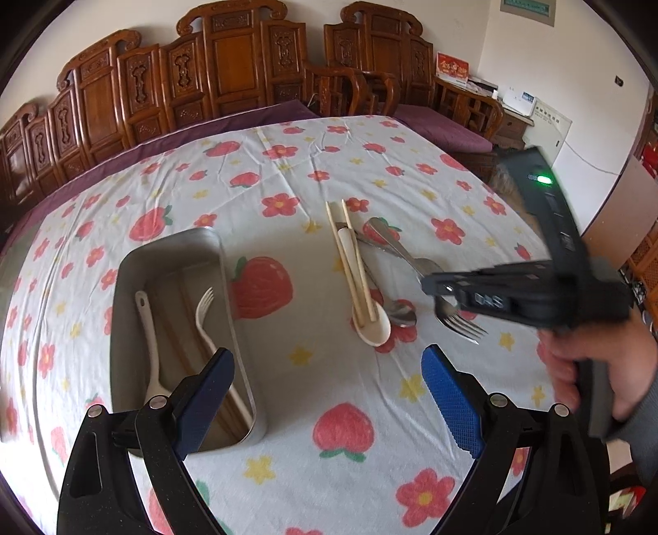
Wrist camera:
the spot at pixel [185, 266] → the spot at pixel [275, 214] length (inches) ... 5.4
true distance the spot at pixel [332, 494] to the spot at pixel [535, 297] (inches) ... 7.8
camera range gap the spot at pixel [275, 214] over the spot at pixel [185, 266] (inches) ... 2.7
